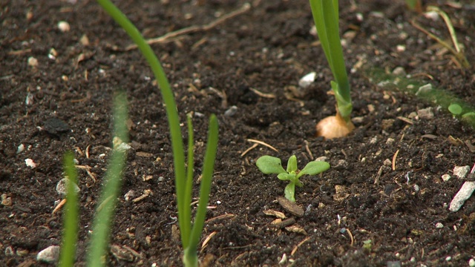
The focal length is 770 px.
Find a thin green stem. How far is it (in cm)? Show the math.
Pixel: (204, 185)
Endpoints: (194, 254), (214, 116)
Apparent size = sqrt((214 - 194)^2 + (254 - 116)^2) = 139 px
Real size ≈ 5.2 cm
Distance from the camera = focal length * real size / apparent size = 770 * 5.2 / 139 = 28.8 cm
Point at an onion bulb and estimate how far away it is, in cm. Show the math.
Pixel: (334, 127)
Endpoints: (316, 128), (354, 125)
Apparent size = sqrt((354 - 316)^2 + (128 - 125)^2) = 38 px
Real size ≈ 1.9 cm
Distance from the camera = focal length * real size / apparent size = 770 * 1.9 / 38 = 38.5 cm
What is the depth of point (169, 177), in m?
0.367
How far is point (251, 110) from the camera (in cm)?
41.5
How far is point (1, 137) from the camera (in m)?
0.376
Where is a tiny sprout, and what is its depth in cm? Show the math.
Pixel: (290, 172)
Endpoints: (257, 167), (327, 169)
Apparent size = sqrt((327 - 257)^2 + (169 - 167)^2) = 70 px
Real size ≈ 3.2 cm
Distance from the camera = focal length * real size / apparent size = 770 * 3.2 / 70 = 35.2 cm
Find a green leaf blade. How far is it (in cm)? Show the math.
Pixel: (269, 165)
Endpoints: (256, 161), (284, 170)
Apparent size = sqrt((284 - 256)^2 + (170 - 161)^2) = 29 px
Real size ≈ 1.4 cm
Distance from the camera = focal length * real size / apparent size = 770 * 1.4 / 29 = 37.2 cm
